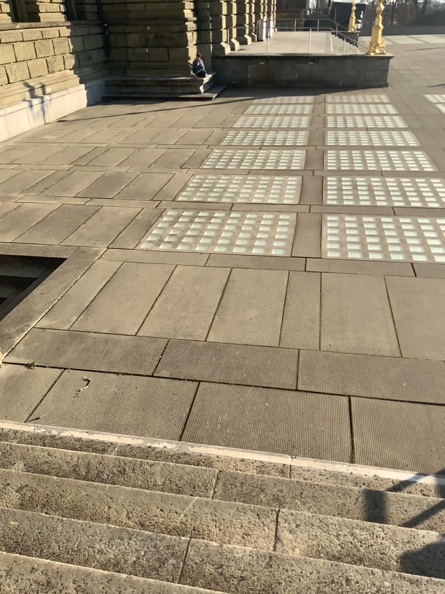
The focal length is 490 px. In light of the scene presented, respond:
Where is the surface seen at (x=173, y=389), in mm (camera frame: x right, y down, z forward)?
(-414, 862, 4258)

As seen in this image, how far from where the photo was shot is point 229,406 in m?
4.06

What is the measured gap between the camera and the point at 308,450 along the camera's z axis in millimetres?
3605

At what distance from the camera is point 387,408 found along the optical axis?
3.98 m

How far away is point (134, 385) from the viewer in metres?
4.32

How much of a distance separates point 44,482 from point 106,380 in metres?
1.51

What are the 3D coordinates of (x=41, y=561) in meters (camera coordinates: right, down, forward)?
(-0.81, 1.23, 2.22)

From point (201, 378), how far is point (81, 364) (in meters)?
1.17

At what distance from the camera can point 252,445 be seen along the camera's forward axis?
3.67 meters

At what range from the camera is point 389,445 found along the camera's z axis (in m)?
3.63

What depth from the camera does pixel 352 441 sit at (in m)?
3.68

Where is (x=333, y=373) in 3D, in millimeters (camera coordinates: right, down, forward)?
(1015, 750, 4430)

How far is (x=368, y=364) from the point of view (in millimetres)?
4543

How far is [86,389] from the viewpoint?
4.27 meters
